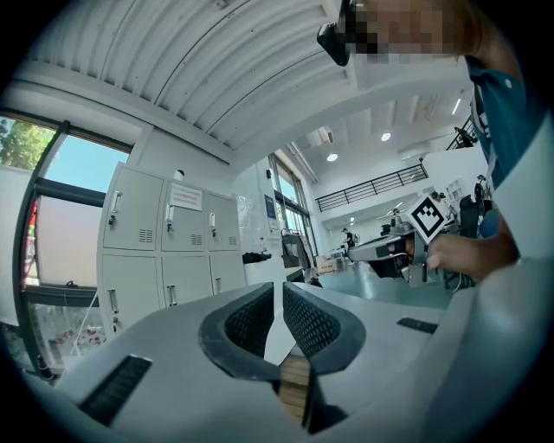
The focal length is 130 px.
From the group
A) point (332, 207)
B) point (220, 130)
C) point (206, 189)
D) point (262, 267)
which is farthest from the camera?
point (332, 207)

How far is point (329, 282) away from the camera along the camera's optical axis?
129.14 inches

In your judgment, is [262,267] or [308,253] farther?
[308,253]

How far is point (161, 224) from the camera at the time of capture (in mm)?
584

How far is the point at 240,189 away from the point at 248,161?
0.465m

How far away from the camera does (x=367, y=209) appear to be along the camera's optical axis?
6273 mm

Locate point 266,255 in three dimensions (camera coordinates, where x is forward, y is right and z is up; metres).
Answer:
(1.218, -0.104, -0.354)

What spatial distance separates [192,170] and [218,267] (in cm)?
122.7

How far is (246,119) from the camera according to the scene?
147.3cm

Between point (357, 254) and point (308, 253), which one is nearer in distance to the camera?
point (357, 254)

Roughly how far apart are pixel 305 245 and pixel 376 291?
177.9 cm

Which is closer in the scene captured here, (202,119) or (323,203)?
(202,119)

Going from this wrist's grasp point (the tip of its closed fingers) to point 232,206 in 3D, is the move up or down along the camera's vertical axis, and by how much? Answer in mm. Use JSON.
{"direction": "up", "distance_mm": 164}

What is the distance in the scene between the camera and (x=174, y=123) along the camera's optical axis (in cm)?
108.5

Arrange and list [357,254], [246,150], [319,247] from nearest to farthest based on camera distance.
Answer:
[357,254] < [246,150] < [319,247]

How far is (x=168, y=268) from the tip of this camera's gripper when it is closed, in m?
0.760

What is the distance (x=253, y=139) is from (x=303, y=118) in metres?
0.788

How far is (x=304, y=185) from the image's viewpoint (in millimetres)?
7138

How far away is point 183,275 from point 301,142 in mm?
6249

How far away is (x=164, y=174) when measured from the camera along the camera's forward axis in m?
1.033

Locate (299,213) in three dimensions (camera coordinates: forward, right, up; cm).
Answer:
(550.3, 97.4, 23.3)

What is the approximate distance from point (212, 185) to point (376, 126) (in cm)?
735.3

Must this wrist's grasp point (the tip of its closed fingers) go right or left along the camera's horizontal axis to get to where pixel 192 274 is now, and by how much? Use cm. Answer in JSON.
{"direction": "left", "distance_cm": 50.2}

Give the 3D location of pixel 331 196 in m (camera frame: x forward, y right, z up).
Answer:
(7.229, 3.143, 1.277)

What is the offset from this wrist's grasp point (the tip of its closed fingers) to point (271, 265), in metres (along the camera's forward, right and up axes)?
(1.146, -0.065, -0.411)

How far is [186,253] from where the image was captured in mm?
665

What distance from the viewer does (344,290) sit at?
2.511 m
